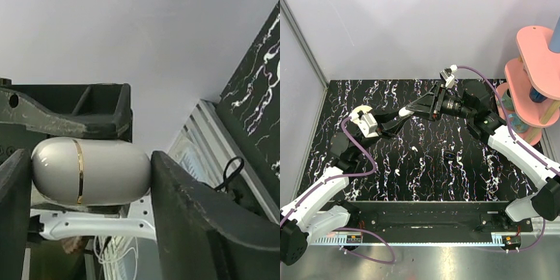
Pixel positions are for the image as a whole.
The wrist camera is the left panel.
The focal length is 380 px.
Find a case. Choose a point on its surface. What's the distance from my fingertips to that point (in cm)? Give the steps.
Where the fingertips would meet: pixel (92, 153), depth ≈ 14.9 cm
Case: pixel (91, 170), depth ≈ 12.9 cm
Forward = object depth − fingertip depth = 12.9 − 14.9 = -2.0 cm
Right of the fingertips ≈ 0.0 cm
Down from the fingertips ≈ 0.3 cm
Straight-line distance = √(forward² + right² + down²) = √((-2.0)² + 0.0² + 0.3²) = 2.0 cm
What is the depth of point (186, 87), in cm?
79.7
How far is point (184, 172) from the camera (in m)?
0.108
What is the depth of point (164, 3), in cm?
68.9
